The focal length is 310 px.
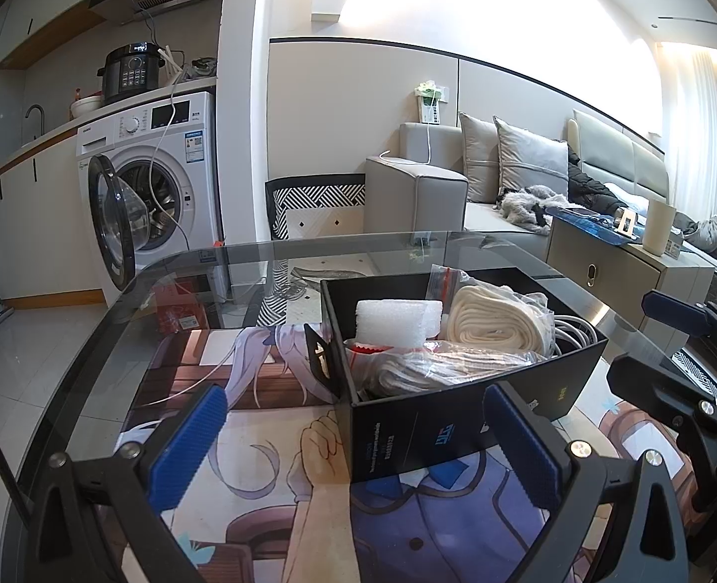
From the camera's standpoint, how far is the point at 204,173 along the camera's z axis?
908 mm

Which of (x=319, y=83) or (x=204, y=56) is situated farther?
(x=319, y=83)

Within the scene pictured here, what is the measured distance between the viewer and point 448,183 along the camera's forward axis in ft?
2.848

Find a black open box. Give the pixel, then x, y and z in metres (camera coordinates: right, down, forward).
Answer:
(408, 432), at (0.024, 0.068, 0.136)

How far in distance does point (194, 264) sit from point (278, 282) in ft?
0.547

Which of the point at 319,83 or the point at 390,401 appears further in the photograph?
the point at 319,83

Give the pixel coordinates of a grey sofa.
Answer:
(418, 188)

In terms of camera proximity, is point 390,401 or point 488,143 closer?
point 390,401

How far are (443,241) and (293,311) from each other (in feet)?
1.159

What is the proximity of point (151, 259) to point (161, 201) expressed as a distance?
226 millimetres

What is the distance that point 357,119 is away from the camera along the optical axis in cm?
141.4

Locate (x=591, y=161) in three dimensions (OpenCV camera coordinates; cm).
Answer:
(162.0, -90.4, 152.5)

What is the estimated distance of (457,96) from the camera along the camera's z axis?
140.9 centimetres

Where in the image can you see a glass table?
(109, 322)

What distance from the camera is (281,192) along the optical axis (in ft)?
4.901

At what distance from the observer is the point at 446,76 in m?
1.348

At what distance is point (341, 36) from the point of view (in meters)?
1.184

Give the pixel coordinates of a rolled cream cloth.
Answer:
[498,322]

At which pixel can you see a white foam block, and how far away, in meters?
(393, 322), 0.155 meters

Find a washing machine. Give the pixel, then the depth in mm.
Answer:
(159, 183), 895 mm

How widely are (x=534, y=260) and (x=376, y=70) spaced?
1381mm

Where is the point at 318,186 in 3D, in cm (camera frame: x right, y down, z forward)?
(-20.7, -55.2, 153.4)

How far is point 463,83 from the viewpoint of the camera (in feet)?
4.516
